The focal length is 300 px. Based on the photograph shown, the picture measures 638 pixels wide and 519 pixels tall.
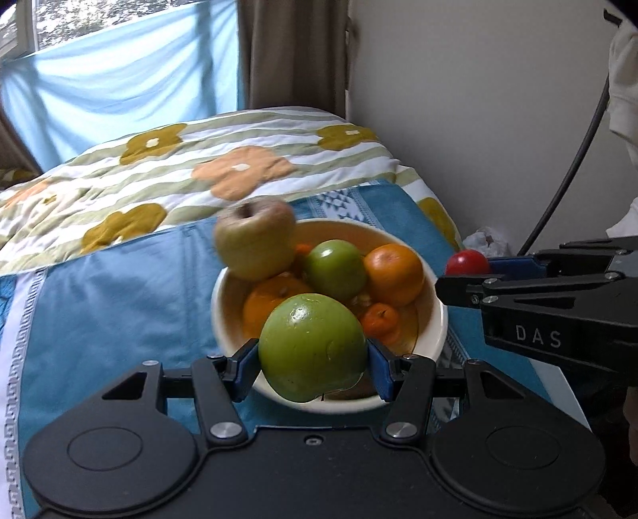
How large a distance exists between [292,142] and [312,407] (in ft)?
3.040

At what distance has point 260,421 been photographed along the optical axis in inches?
8.04

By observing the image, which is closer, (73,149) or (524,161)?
(524,161)

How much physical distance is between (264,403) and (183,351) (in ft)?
0.293

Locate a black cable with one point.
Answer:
[578, 160]

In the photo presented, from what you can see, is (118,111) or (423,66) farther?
(118,111)

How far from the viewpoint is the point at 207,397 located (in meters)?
0.076

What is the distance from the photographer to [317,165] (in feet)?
2.756

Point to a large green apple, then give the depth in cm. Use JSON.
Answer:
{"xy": [312, 347], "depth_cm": 11.8}

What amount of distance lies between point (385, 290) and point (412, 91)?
990mm

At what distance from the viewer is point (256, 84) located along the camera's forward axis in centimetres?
119.3

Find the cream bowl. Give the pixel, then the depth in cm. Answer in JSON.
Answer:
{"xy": [437, 319], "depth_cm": 24.1}

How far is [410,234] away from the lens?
350mm

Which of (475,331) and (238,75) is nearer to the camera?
(475,331)

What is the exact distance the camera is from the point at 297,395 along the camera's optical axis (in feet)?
0.407

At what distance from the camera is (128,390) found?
79 mm

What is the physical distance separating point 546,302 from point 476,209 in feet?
2.907

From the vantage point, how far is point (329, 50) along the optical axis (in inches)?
44.91

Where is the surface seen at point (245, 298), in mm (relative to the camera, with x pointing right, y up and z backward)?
(-61, -19, -260)

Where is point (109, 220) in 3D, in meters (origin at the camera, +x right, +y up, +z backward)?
(-0.555, 0.150, -0.657)
